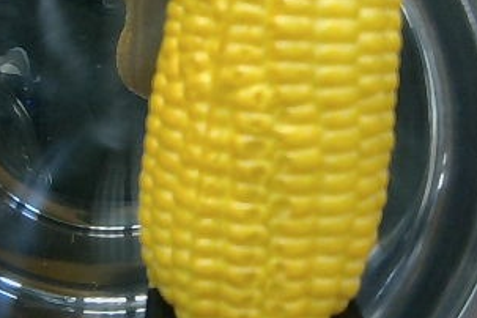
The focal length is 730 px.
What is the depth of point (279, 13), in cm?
12.7
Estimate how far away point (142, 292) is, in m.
0.31
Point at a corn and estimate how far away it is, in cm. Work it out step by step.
Location: (271, 118)
Opposite edges: (159, 54), (396, 81)
Span in the image = √((396 − 159)² + (81 − 54)²) = 239 px
True span ≈ 4.4 cm
Depth = focal length × true span / span in the image = 730 × 4.4 / 239 = 13.4 cm
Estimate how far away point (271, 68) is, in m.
0.13
